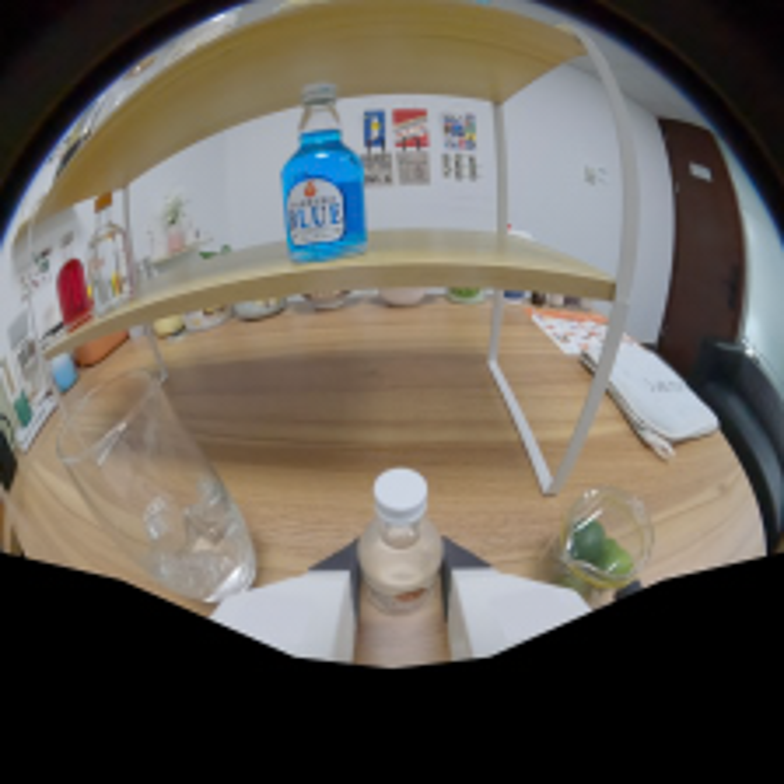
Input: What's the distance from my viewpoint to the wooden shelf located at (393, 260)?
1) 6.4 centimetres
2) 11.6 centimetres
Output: 2
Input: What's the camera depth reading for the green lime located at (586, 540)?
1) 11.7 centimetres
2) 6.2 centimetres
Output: 1
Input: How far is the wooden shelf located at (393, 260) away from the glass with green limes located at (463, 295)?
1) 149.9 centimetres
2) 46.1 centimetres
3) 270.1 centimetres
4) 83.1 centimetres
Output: 2
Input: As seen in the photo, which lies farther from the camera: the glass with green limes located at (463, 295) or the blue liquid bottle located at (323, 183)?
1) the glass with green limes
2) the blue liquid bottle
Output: 1
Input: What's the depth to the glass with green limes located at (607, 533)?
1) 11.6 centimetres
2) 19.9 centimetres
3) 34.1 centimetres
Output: 1
